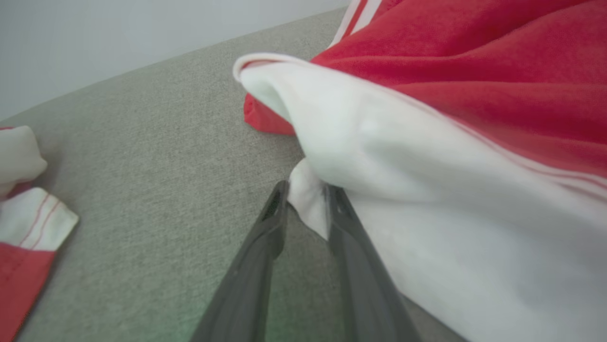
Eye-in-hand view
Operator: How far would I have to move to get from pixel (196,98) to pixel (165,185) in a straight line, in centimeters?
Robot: 6.9 centimeters
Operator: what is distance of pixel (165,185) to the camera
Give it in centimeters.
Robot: 11.7 centimeters
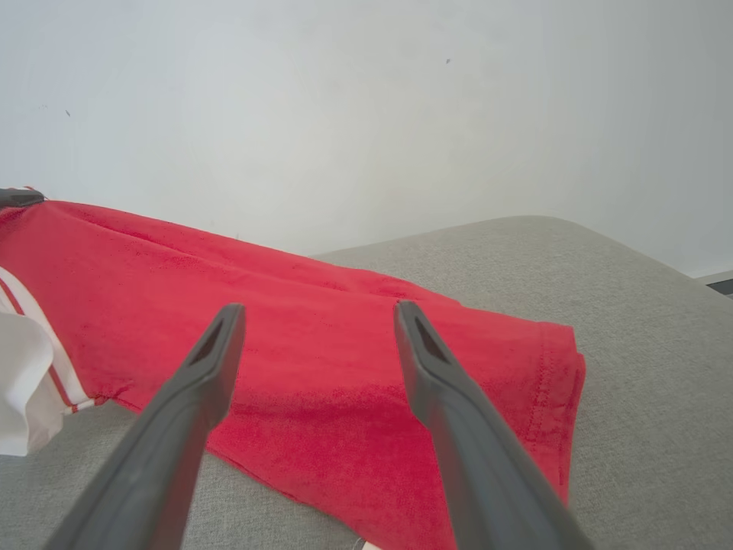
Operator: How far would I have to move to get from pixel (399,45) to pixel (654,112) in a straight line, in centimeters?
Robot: 42.8 centimeters
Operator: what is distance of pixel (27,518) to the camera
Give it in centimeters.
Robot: 19.7 centimeters
